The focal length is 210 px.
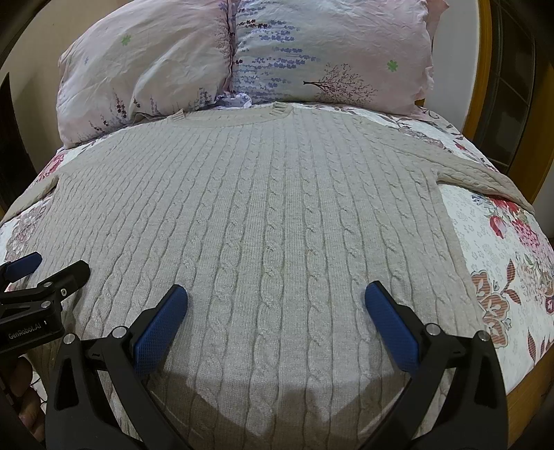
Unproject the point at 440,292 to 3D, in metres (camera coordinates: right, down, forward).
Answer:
(0.103, 0.041, 0.101)

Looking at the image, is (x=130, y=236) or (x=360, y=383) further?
(x=130, y=236)

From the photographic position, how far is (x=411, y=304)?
0.099 meters

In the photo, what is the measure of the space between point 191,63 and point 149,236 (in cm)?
33.0

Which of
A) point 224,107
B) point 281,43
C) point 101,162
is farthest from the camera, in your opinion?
point 224,107

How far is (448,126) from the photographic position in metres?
0.372

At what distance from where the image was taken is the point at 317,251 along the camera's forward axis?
128mm

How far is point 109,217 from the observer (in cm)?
14.7

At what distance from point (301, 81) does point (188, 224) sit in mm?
331

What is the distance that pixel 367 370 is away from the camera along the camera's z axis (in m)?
0.079

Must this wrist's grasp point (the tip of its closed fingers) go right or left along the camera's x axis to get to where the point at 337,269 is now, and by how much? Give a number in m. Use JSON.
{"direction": "right", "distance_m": 0.034}

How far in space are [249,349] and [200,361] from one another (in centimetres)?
2.5

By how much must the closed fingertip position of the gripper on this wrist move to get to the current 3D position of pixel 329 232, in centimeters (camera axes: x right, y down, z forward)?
(3.4, -3.3, 0.9)

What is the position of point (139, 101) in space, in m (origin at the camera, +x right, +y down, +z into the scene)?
(-0.267, -0.243, 0.295)

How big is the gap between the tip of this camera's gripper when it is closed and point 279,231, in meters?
0.035

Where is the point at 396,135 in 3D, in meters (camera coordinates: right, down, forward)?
(0.169, -0.128, 0.248)

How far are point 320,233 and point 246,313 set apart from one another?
0.070 metres

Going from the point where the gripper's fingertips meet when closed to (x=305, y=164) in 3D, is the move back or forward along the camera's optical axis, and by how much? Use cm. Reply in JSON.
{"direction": "forward", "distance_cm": 6.6}

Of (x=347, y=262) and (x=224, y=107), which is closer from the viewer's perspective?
(x=347, y=262)

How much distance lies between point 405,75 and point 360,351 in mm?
444

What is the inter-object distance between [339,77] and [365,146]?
19.0 cm

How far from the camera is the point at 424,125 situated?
33.3cm

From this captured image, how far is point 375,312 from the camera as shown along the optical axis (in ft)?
0.301

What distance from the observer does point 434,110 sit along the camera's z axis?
1.339 ft

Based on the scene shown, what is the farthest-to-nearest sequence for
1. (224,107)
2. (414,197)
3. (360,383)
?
(224,107) → (414,197) → (360,383)

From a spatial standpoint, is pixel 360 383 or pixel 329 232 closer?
pixel 360 383

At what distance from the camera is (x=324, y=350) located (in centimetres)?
8.8
